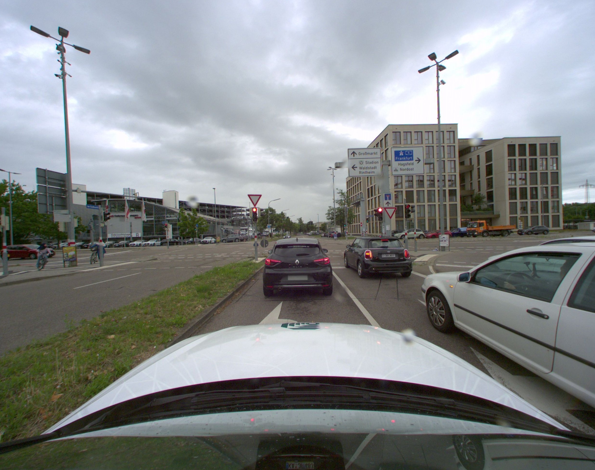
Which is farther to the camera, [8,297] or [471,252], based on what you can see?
[471,252]

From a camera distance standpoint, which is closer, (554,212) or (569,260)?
(569,260)

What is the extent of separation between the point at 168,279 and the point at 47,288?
3731 mm

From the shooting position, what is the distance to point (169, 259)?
56.9 ft

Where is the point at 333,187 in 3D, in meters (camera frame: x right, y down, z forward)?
(7.03, -9.20, 46.16)

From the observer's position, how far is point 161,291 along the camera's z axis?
6250 millimetres

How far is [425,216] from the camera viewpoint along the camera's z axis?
5654 centimetres

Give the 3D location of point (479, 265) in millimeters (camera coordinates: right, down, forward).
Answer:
(2303, 384, 2984)

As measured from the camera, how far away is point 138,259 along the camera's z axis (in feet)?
60.2

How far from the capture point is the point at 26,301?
19.8ft

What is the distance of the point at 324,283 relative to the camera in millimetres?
5485

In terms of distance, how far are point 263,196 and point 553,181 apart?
79.5 metres

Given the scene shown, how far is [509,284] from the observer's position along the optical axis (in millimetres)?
2794

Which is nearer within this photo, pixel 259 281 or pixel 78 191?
pixel 259 281

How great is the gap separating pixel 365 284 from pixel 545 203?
256 ft

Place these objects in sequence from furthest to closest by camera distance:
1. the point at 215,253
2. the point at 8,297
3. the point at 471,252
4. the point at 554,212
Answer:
the point at 554,212
the point at 215,253
the point at 471,252
the point at 8,297

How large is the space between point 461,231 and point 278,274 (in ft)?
150

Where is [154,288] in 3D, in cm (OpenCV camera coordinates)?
(-427, 157, 697)

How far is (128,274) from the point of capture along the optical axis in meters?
10.2

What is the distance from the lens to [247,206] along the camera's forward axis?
45.4ft

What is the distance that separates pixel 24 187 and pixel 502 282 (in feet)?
215

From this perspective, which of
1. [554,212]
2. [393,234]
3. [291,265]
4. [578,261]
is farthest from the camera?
[554,212]

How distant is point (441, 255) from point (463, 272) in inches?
537
